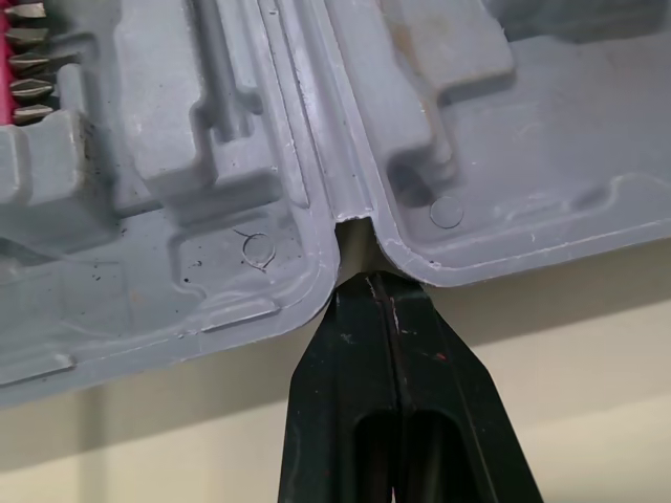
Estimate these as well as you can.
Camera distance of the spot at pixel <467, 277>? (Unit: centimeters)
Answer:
7.8 centimeters.
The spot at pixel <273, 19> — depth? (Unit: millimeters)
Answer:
93 millimeters.
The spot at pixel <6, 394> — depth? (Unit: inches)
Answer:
3.3 inches.
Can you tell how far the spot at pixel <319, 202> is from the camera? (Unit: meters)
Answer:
0.083 meters.
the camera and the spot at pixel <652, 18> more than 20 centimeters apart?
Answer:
No.
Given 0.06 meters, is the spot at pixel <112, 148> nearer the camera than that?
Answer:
No.
